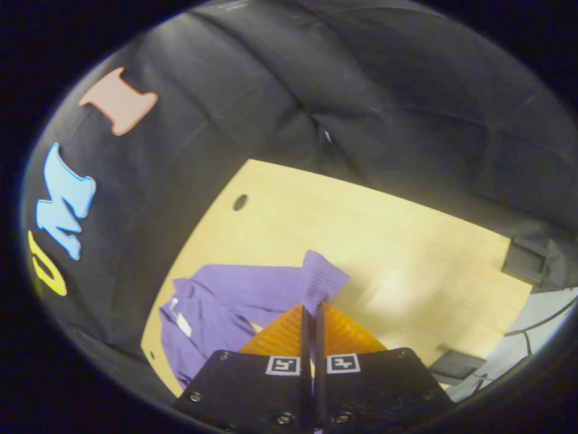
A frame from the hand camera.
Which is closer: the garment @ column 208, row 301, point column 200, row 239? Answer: The garment @ column 208, row 301 is nearer.
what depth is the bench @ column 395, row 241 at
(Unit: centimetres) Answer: Close to 23.8 centimetres.
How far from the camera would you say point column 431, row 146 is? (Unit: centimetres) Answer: Around 36.3 centimetres.
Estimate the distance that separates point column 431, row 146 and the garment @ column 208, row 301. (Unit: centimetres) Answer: Around 67.9 centimetres.
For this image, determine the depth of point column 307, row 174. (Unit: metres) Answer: Close to 0.410 metres.
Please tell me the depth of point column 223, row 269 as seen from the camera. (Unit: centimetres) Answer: The camera is 38.1 centimetres from point column 223, row 269.
